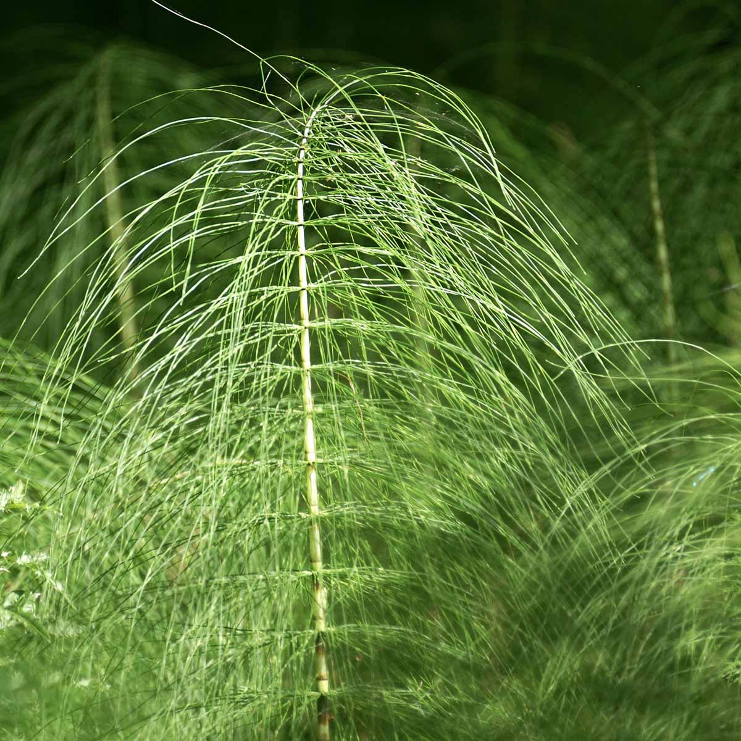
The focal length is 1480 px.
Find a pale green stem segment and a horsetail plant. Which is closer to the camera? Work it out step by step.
Pale green stem segment: at (115, 221), depth ≈ 170.1 cm
Horsetail plant: at (309, 463), depth ≈ 112.6 cm
Comparison: 112.6 < 170.1
Answer: horsetail plant
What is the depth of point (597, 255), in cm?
184.4
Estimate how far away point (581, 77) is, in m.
2.307
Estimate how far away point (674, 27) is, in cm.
233.9
